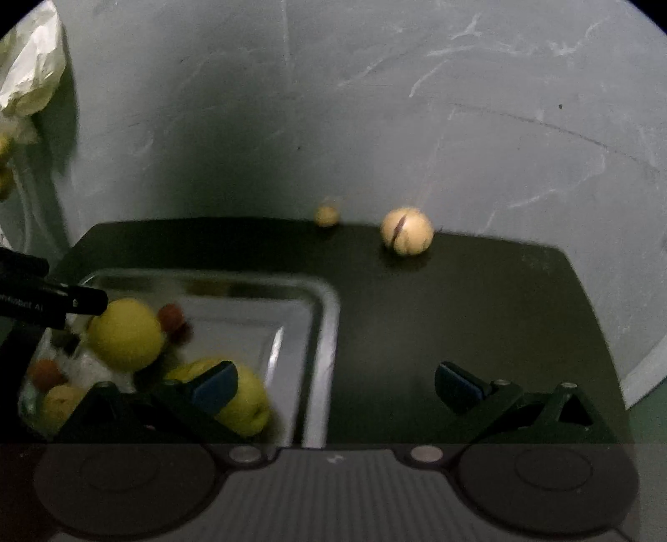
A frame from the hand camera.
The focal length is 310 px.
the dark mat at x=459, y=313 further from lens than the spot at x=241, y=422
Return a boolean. True
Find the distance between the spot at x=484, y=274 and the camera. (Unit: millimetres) 285 mm.
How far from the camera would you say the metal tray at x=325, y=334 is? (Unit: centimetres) 22.5 cm.
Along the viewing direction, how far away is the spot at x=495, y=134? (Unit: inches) 9.0 in.
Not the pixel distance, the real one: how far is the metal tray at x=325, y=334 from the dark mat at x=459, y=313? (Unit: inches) 4.6 in.
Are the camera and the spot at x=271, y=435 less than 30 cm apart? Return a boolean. True
